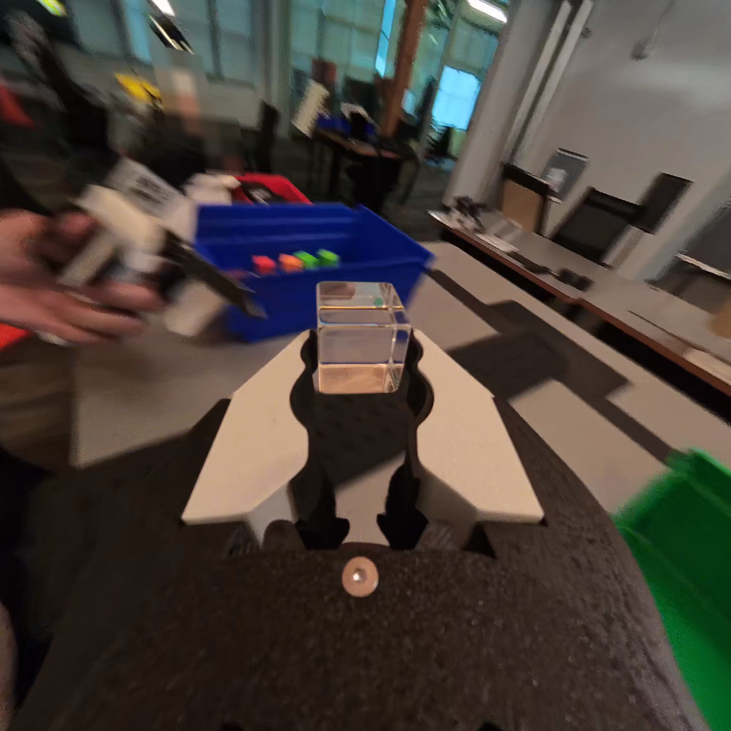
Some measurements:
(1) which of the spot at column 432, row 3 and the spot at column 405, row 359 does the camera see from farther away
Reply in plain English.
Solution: The spot at column 432, row 3, by depth.
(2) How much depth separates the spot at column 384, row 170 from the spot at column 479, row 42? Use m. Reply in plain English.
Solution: The gap is 1.34m.
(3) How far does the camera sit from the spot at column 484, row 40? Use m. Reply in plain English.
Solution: Depth: 4.54m.
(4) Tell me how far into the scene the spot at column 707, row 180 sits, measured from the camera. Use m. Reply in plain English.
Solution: Looks like 3.06m.
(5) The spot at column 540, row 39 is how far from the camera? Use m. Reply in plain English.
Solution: 3.88m or so.
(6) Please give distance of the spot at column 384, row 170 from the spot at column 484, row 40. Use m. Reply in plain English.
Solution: It's about 3.45m.
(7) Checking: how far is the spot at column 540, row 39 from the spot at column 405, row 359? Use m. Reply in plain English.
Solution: It comes to 5.99m.
